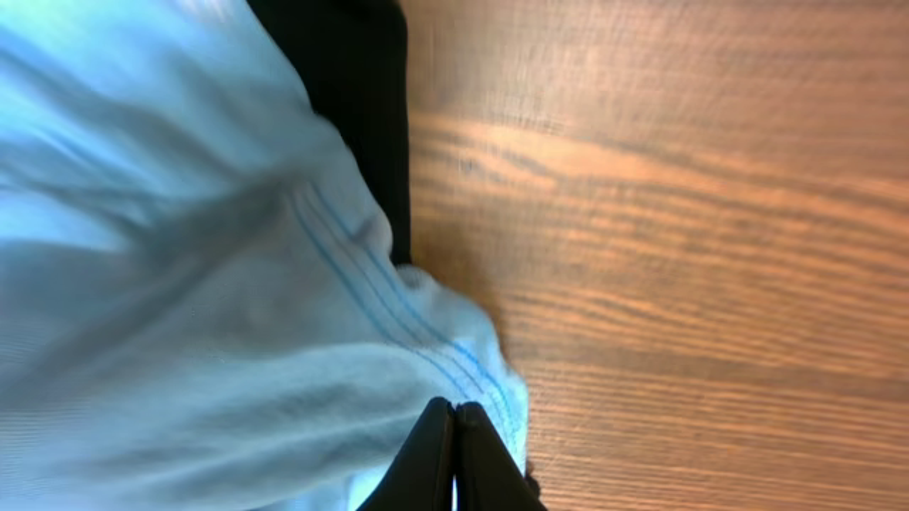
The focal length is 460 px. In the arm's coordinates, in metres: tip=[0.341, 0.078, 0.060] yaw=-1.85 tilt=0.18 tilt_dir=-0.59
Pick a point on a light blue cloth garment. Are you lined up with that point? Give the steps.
Light blue cloth garment: pixel (229, 354)
Going straight down, the gripper lands at: (444, 313)
Gap right in the image ≈ -0.062 m
Gap up in the image ≈ -0.005 m
Image right, in the arm's axes = (cos(yaw), sin(yaw)) = (cos(-1.85), sin(-1.85)) = (-0.276, -0.961)
Image up, in the arm's axes = (-sin(yaw), cos(yaw)) = (0.961, -0.276)
Move = gap right × image right + gap up × image up = -0.062 × (-0.276, -0.961) + (-0.005) × (0.961, -0.276) = (0.012, 0.061) m
Goal = tip + move = (0.341, 0.078) + (0.012, 0.061) = (0.353, 0.139) m
Distance to move = √(0.012² + 0.061²) = 0.062 m
Lined up (within 0.02 m)? 0.062 ≥ 0.02, so no
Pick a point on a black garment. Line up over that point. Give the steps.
Black garment: pixel (338, 37)
Going straight down, the gripper lands at: (444, 313)
Gap right in the image ≈ -0.029 m
Gap up in the image ≈ 0.080 m
Image right, in the arm's axes = (cos(yaw), sin(yaw)) = (cos(-1.85), sin(-1.85)) = (-0.276, -0.961)
Image up, in the arm's axes = (-sin(yaw), cos(yaw)) = (0.961, -0.276)
Move = gap right × image right + gap up × image up = -0.029 × (-0.276, -0.961) + 0.080 × (0.961, -0.276) = (0.085, 0.006) m
Goal = tip + move = (0.341, 0.078) + (0.085, 0.006) = (0.426, 0.084) m
Distance to move = √(0.085² + 0.006²) = 0.085 m
Lined up before moving (within 0.02 m)? 0.085 ≥ 0.02, so no
